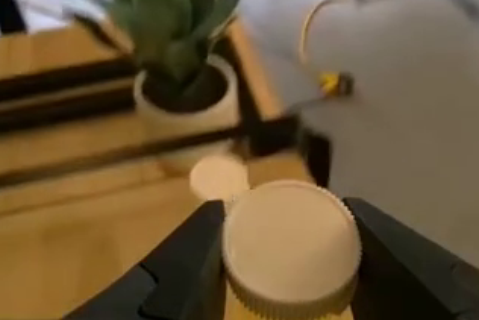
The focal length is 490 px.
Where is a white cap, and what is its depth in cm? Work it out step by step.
Pixel: (220, 178)
Endpoints: (190, 176), (247, 176)
Span in the image = 247 - 190 = 57 px
True span ≈ 2.6 cm
Distance = focal length × true span / span in the image = 490 × 2.6 / 57 = 22.4 cm
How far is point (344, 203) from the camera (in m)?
0.10
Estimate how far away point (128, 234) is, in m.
0.27
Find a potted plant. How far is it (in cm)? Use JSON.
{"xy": [164, 14], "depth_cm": 40.7}
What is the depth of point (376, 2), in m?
2.16
